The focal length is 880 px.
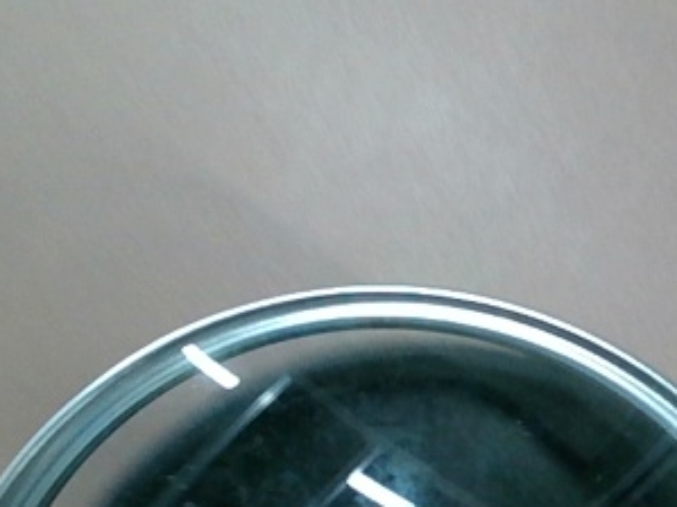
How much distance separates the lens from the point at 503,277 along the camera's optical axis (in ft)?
0.859

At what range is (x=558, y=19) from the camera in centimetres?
26.6

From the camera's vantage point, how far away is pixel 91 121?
277 millimetres

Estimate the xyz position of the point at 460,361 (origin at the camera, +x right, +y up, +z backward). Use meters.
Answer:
(0.027, -0.024, -0.194)

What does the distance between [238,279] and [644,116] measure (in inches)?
5.19

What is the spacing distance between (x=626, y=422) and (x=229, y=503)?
90mm

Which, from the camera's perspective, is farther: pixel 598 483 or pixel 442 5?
pixel 442 5

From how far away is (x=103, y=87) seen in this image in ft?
0.909

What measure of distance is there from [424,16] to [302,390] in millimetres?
130

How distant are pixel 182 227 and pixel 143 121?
3.4 cm

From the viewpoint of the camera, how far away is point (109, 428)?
0.191 m

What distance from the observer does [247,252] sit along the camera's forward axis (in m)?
0.269

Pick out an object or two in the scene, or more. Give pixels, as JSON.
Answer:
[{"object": "clear glass lid", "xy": [383, 431]}]

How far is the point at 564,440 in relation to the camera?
0.191 metres

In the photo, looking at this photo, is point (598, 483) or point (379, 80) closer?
point (598, 483)

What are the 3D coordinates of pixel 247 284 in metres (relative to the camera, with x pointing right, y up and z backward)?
(-0.027, -0.010, -0.269)

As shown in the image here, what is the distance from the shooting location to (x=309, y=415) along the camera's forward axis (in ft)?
0.645
